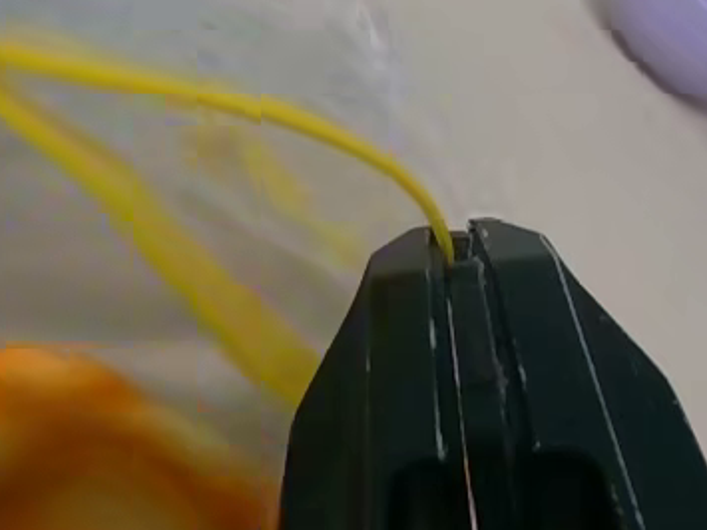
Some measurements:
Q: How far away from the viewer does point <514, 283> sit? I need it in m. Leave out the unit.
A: 0.076
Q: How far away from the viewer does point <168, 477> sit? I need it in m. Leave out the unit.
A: 0.105
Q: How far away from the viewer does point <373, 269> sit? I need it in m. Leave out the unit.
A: 0.087
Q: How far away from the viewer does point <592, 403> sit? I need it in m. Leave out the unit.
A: 0.065
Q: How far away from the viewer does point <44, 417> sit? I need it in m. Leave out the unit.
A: 0.103
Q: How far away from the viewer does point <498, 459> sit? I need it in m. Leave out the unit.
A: 0.064
